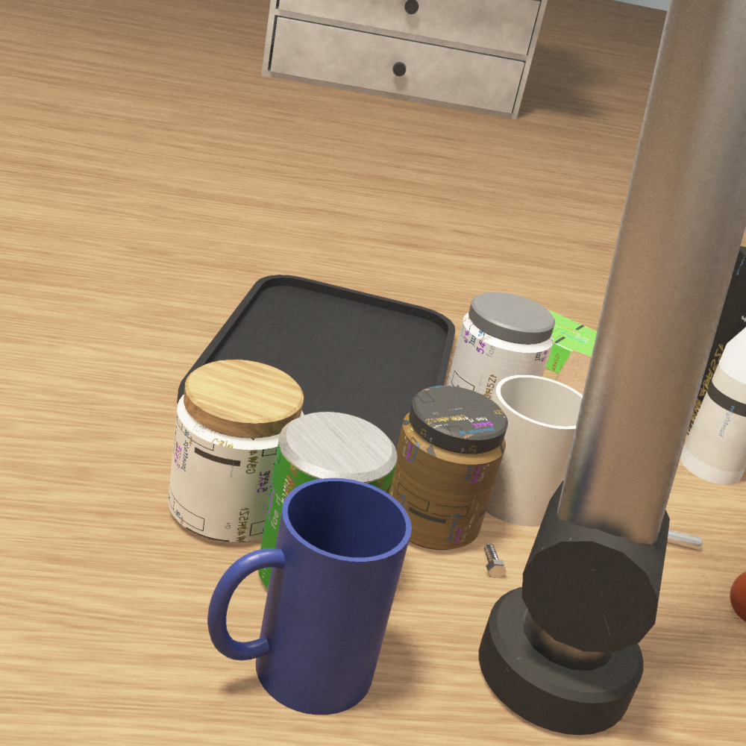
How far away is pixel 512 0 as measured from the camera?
6.016ft

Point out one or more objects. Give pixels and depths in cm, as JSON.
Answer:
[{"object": "jar", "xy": [500, 342], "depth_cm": 80.7}]

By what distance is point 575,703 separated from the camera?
1.746 ft

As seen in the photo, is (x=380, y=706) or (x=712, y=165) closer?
(x=712, y=165)

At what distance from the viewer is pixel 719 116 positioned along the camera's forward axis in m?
0.40

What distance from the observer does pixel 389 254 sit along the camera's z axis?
3.807ft

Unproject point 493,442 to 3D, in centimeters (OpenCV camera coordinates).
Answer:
(8.2, 4.8, 63.7)

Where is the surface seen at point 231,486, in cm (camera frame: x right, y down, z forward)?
(-9.2, 7.4, 61.0)

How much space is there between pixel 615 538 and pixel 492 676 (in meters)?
0.13

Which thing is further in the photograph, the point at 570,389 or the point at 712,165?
the point at 570,389

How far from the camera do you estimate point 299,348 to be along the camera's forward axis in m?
0.90

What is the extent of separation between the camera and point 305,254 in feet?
3.65

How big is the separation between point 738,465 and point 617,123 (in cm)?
147.6

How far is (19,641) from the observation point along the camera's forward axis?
1.750 feet

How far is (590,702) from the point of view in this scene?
533 mm

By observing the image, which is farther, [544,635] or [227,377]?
[227,377]

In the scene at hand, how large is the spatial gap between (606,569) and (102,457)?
0.38 metres

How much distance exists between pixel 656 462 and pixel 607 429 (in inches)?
1.21
